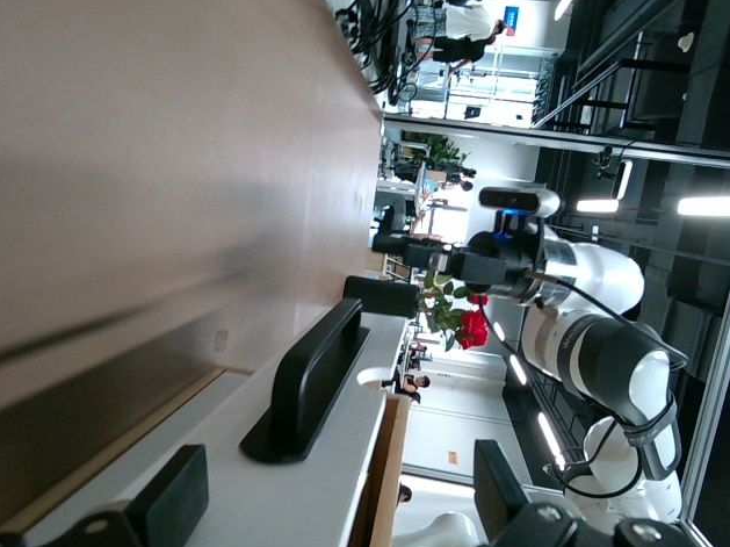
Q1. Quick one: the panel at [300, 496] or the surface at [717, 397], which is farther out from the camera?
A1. the surface at [717, 397]

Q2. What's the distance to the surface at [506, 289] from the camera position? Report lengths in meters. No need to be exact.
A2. 0.54m

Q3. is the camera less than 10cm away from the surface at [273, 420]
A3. nope

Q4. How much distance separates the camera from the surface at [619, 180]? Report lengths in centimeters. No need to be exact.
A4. 132cm

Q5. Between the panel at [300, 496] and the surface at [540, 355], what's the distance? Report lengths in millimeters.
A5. 485mm

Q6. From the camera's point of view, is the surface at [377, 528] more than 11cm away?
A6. yep

